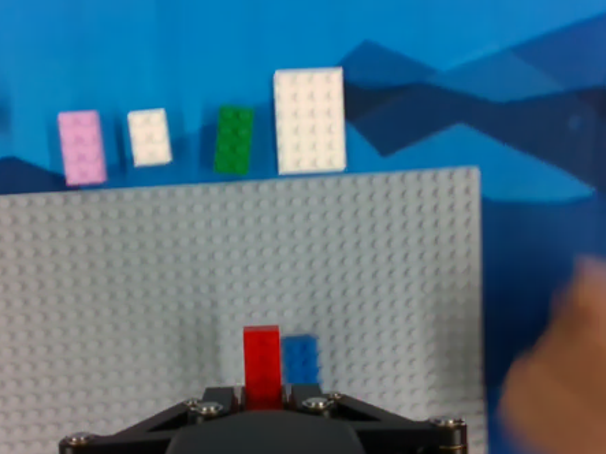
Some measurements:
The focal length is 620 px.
quick q: the surface at (487, 8) under 22 centimetres from the cam? True or false? Answer: false
Less than 70 centimetres between the lens and the surface at (573, 281)? True or false? Answer: true
Say the depth of the surface at (104, 290). Measure in centimetres. Answer: 28.8 centimetres
The surface at (487, 8) is how far from the surface at (573, 281) (centimetres)? Answer: 13.8 centimetres
